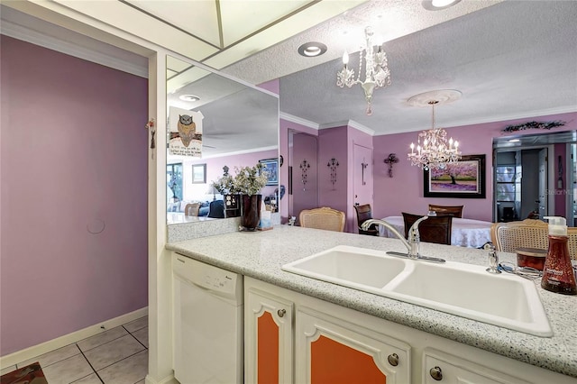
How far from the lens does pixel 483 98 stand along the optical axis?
3.40m

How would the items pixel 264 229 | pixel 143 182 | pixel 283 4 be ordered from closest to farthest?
pixel 283 4 → pixel 264 229 → pixel 143 182

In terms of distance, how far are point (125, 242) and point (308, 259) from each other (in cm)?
196

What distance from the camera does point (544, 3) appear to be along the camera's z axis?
1.63m

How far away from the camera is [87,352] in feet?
6.45

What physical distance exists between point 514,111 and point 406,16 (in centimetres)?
387

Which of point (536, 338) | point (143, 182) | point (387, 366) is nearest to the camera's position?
point (536, 338)

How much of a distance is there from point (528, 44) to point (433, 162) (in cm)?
187

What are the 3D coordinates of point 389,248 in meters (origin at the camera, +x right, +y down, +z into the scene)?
(0.58, 0.32, 1.48)

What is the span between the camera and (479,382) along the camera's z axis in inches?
25.5

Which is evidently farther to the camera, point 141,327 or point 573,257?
point 141,327

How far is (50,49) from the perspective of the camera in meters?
1.93

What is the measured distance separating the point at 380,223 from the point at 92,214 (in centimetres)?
229

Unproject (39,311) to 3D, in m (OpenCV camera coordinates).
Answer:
(-1.84, 0.88, 1.92)

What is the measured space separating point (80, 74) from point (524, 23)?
337 cm

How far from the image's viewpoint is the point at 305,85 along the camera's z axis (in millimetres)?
2969

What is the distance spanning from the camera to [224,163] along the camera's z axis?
77.3 inches

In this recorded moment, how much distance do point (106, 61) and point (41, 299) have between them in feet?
6.42

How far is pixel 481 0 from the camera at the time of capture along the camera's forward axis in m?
1.24

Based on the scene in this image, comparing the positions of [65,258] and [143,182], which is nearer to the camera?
[65,258]

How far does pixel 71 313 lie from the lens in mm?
2068

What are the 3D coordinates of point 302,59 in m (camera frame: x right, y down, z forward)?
(0.10, -0.93, 1.81)

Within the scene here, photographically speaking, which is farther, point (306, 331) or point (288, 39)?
point (288, 39)
